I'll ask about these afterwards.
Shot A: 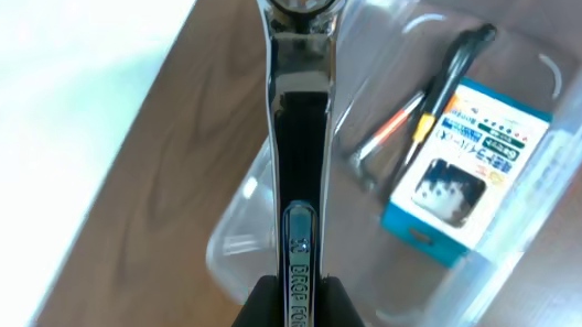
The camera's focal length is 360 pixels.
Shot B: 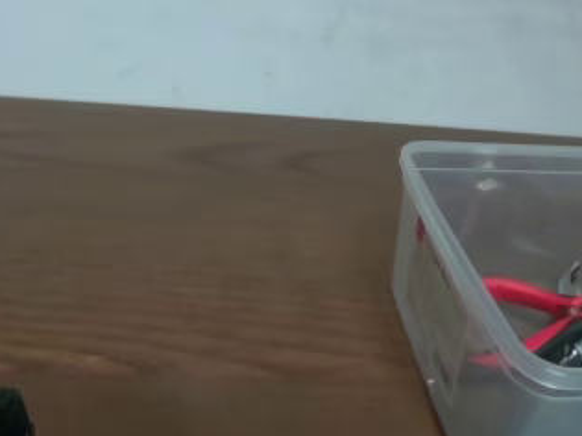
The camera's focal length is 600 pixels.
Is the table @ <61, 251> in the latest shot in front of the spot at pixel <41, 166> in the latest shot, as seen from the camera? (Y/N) Y
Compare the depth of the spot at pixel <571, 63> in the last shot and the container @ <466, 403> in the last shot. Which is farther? The spot at pixel <571, 63> in the last shot
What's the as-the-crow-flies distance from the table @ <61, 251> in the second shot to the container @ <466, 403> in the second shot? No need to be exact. 269 millimetres
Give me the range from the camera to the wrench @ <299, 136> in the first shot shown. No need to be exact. 70 millimetres
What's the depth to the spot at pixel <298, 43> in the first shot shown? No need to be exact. 65 millimetres
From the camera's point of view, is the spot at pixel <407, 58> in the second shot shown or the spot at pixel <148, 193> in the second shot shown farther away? The spot at pixel <407, 58> in the second shot shown
